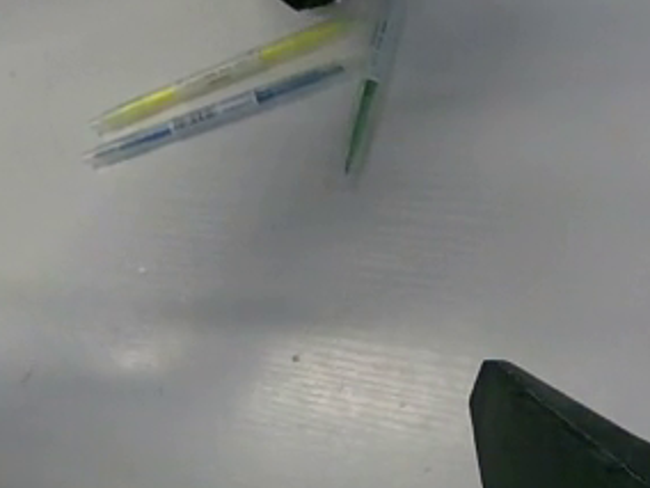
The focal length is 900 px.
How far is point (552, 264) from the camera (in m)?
0.369
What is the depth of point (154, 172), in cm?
45.9
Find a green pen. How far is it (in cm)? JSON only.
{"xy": [392, 28], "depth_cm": 42.3}
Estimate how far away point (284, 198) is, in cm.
42.7
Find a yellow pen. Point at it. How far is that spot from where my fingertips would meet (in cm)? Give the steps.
Where the fingertips would meet: at (211, 379), depth ≈ 14.9 cm
Yellow pen: at (310, 40), depth ≈ 44.1 cm
Forward = object depth - fingertip depth = 44.1 - 14.9 = 29.2 cm
Right of the fingertips ≈ 3.7 cm
Down from the fingertips ≈ -12.9 cm
Distance = √(forward² + right² + down²) = √(29.2² + 3.7² + (-12.9)²) = 32.1 cm
